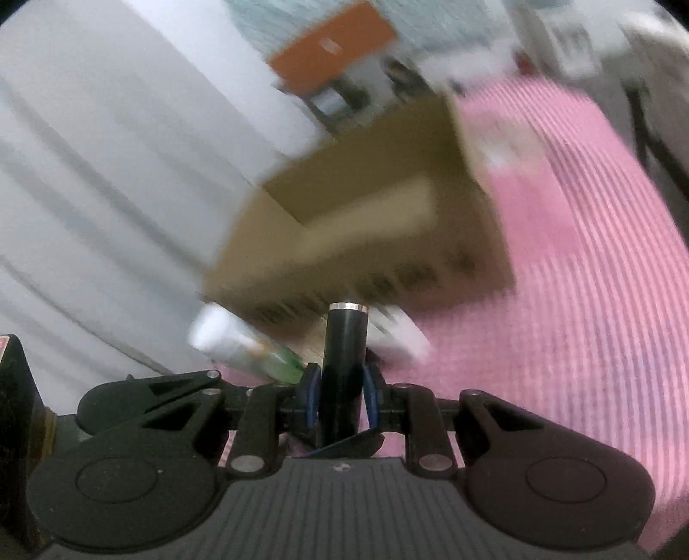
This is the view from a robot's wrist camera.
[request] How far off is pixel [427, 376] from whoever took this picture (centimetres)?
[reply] Depth: 25.8 centimetres.
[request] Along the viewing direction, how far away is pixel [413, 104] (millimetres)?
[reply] It's about 330 millimetres away.
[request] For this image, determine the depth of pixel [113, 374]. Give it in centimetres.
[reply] Pixel [113, 374] sits about 93.2 centimetres away.
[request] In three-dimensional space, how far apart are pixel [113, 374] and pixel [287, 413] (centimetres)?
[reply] Roughly 118.9 centimetres.
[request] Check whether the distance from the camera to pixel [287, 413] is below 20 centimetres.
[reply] yes
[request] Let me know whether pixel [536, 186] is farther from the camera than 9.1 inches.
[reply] yes
